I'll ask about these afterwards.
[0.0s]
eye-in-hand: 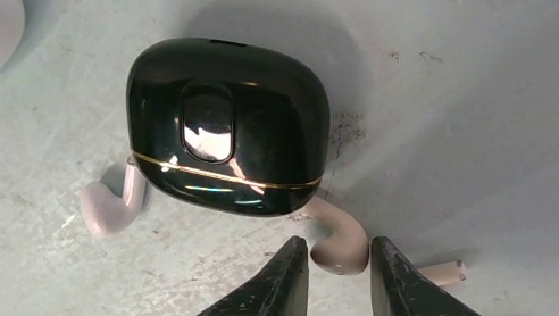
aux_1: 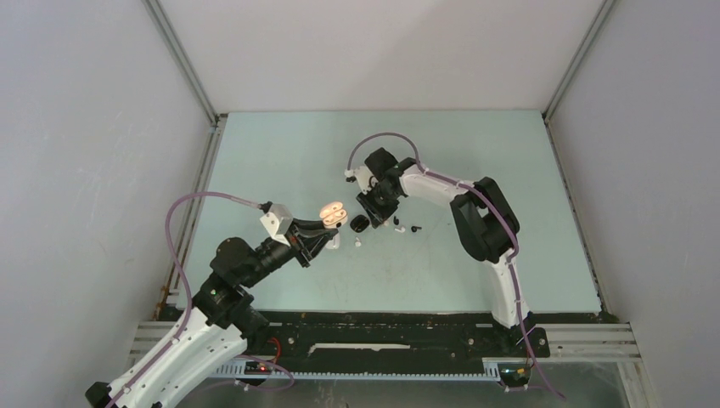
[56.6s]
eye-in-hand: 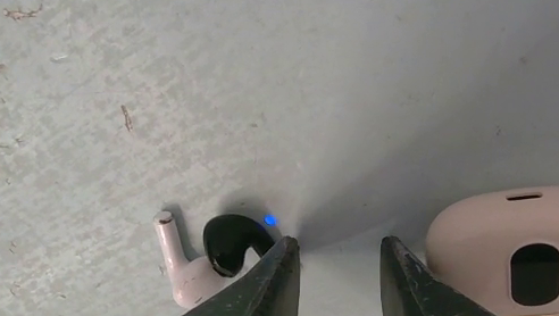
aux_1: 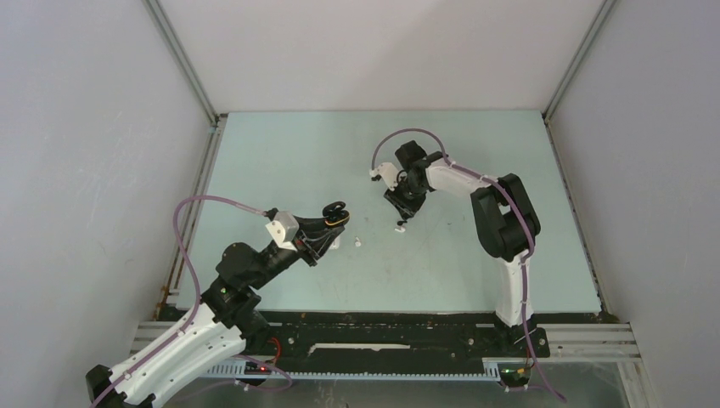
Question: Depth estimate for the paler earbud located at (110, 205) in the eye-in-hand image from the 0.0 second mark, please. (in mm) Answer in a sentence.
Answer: The range from the camera to the paler earbud located at (110, 205) in the eye-in-hand image from the 0.0 second mark is 164 millimetres.

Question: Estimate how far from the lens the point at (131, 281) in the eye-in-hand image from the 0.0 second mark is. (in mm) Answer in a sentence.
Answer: The z-distance from the camera to the point at (131, 281) in the eye-in-hand image from the 0.0 second mark is 189 millimetres.

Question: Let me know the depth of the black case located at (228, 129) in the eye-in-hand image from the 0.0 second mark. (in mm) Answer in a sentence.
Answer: The black case located at (228, 129) in the eye-in-hand image from the 0.0 second mark appears at a camera distance of 120 millimetres.

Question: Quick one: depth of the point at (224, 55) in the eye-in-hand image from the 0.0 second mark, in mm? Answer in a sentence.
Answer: From where the picture was taken, the point at (224, 55) in the eye-in-hand image from the 0.0 second mark is about 119 millimetres away.

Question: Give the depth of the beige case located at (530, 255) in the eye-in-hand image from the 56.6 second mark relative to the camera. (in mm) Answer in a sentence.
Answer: Relative to the camera, the beige case located at (530, 255) in the eye-in-hand image from the 56.6 second mark sits at a depth of 112 millimetres.

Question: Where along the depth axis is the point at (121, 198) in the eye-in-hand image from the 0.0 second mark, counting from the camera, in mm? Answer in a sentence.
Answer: Along the camera's viewing axis, the point at (121, 198) in the eye-in-hand image from the 0.0 second mark is 167 millimetres out.

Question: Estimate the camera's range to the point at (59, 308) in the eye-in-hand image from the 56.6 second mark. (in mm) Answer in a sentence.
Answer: The estimated depth of the point at (59, 308) in the eye-in-hand image from the 56.6 second mark from the camera is 184 millimetres.

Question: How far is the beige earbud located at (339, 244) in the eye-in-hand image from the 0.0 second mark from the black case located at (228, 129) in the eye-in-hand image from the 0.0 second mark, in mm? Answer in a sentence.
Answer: The vector from the beige earbud located at (339, 244) in the eye-in-hand image from the 0.0 second mark to the black case located at (228, 129) in the eye-in-hand image from the 0.0 second mark has a length of 52 millimetres.

